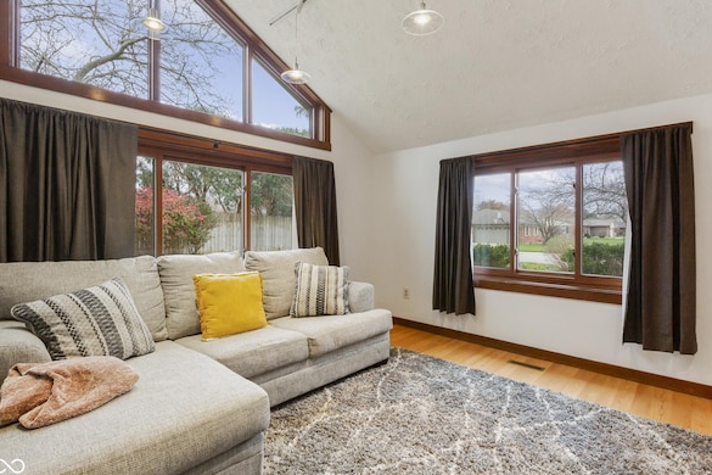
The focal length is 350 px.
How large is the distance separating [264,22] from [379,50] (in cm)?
109

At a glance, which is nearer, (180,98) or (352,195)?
(180,98)

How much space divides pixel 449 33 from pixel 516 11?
1.56 ft

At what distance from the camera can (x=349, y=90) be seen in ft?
11.7

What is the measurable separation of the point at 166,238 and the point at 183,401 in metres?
1.83

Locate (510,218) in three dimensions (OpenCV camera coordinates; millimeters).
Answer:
(1564, -193, 3525)

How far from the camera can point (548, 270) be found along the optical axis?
3.31 meters

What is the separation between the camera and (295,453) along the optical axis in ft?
6.04

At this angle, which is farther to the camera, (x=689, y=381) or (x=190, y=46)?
(x=190, y=46)

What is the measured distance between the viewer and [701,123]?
245 centimetres

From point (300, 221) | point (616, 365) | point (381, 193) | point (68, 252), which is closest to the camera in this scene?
point (68, 252)

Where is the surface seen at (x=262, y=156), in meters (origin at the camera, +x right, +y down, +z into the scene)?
(-0.91, -0.79, 3.45)

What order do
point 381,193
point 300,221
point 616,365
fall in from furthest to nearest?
point 381,193 → point 300,221 → point 616,365

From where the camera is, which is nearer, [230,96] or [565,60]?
[565,60]

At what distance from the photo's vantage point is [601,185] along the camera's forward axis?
2973 mm

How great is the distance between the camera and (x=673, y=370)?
8.45ft

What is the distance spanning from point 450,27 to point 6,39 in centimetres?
291

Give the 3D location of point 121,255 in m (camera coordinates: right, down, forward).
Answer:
(-1.67, 0.12, 2.57)

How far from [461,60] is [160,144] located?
252 cm

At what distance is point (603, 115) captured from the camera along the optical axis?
2.86 metres

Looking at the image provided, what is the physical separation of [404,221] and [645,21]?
8.87 ft

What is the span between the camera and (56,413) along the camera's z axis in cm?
130

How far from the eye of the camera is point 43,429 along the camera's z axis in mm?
1255
